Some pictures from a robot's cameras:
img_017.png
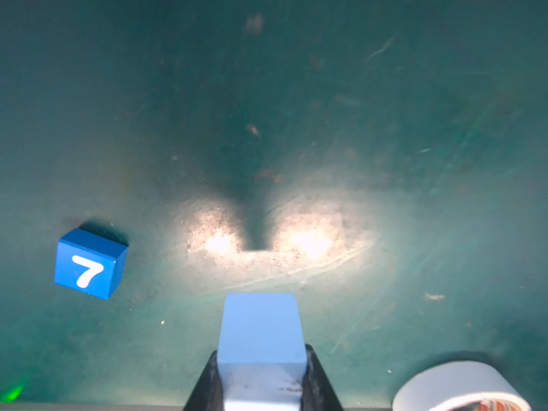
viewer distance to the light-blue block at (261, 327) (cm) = 8.3
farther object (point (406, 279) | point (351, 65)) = point (406, 279)
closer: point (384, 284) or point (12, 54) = point (12, 54)
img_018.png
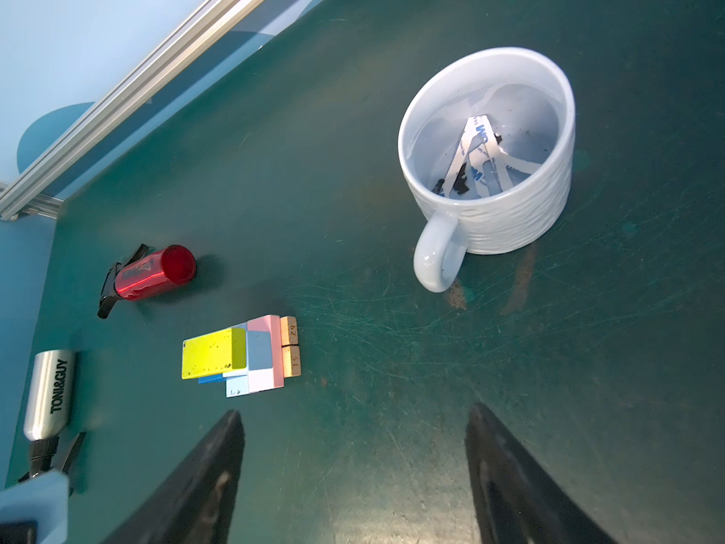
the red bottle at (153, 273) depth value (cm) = 35.3
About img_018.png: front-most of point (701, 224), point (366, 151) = point (701, 224)
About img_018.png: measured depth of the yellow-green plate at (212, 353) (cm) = 24.3
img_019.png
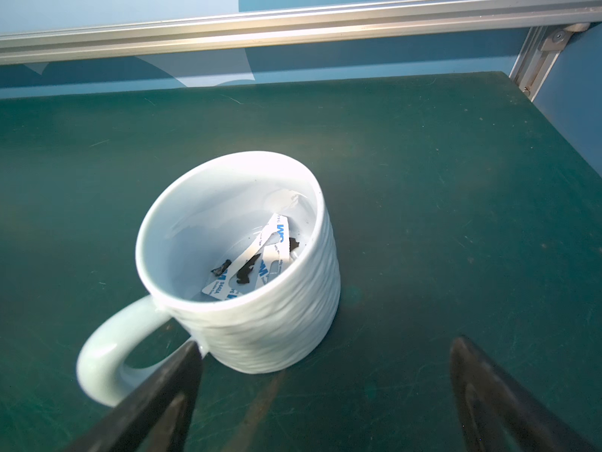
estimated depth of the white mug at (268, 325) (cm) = 11.7
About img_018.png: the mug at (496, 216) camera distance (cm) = 17.3
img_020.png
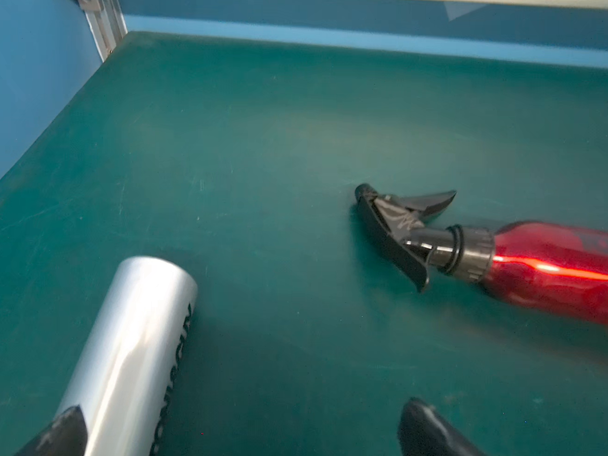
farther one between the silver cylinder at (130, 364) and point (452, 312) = point (452, 312)
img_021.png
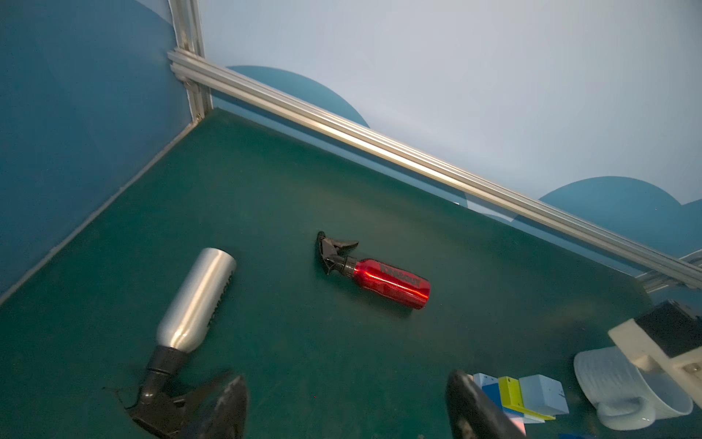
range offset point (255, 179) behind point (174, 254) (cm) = 11.2
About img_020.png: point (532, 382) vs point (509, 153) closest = point (532, 382)
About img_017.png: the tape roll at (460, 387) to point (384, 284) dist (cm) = 10.8
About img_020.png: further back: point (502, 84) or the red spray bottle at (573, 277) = point (502, 84)
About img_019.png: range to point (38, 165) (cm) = 33.1
